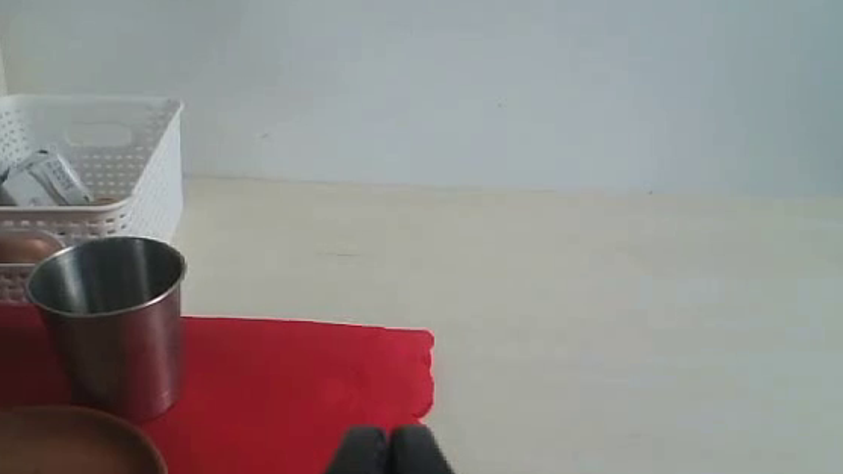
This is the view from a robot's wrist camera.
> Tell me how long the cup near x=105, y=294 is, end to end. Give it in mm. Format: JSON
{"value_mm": 92}
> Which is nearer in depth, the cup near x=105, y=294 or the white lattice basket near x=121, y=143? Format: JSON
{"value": "cup"}
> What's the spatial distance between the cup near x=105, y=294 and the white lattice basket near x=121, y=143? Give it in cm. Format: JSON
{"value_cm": 25.2}
